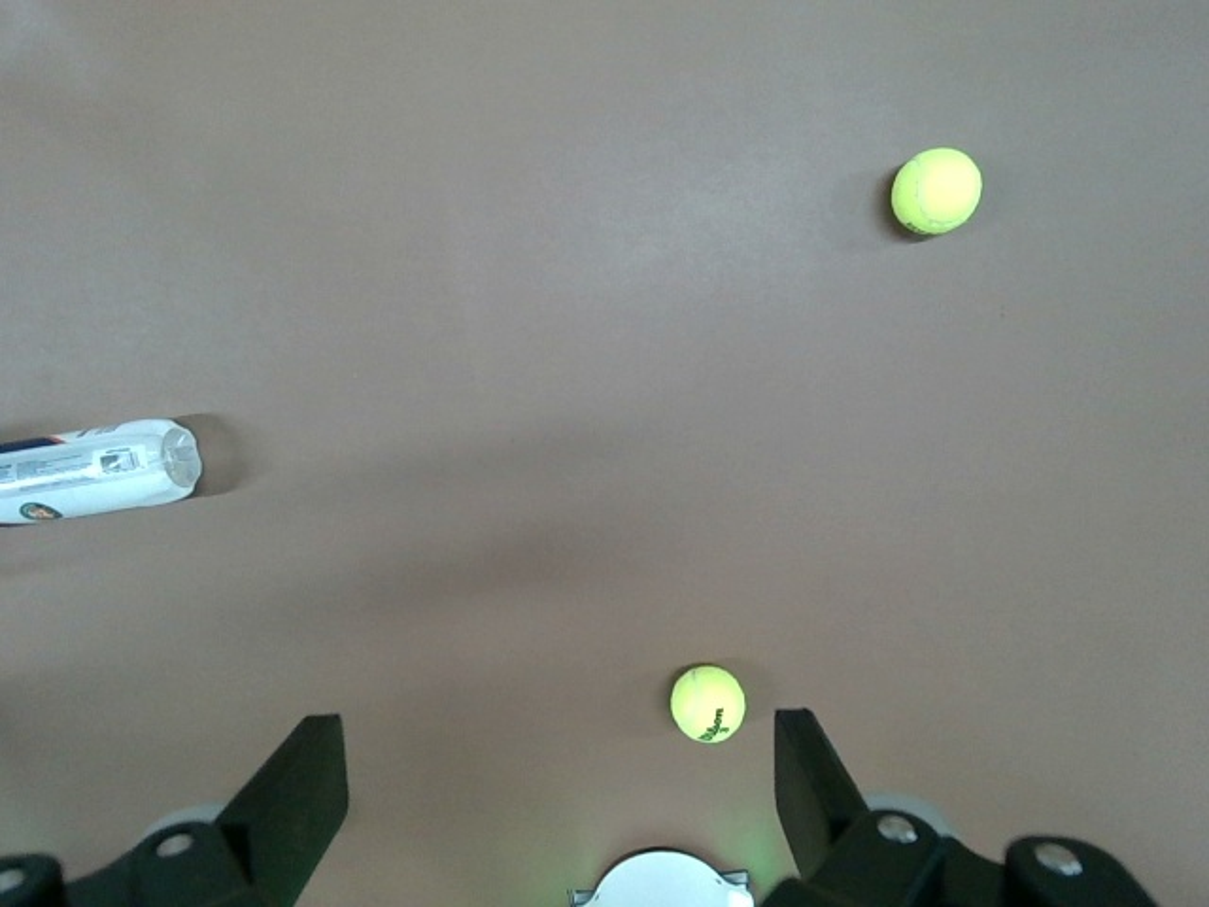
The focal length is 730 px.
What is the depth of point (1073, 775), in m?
0.721
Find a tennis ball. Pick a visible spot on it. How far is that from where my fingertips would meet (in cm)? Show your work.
Where the fingertips would meet: pixel (561, 722), depth ≈ 16.4 cm
Tennis ball: pixel (937, 184), depth ≈ 56.3 cm
Ahead = object depth − fingertip depth = 56.3 − 16.4 = 39.9 cm
Right of the fingertips ≈ 26.6 cm
Down from the fingertips ≈ -27.1 cm
Total distance = √(ahead² + right² + down²) = √(39.9² + 26.6² + (-27.1)²) = 55.1 cm
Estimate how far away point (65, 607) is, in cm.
70.2
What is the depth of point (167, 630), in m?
0.705
